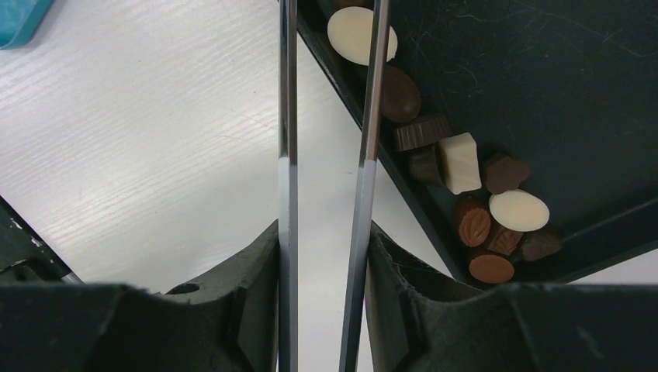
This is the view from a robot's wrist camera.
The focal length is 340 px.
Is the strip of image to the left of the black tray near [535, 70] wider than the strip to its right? Yes
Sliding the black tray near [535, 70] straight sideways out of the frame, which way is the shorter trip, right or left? Right
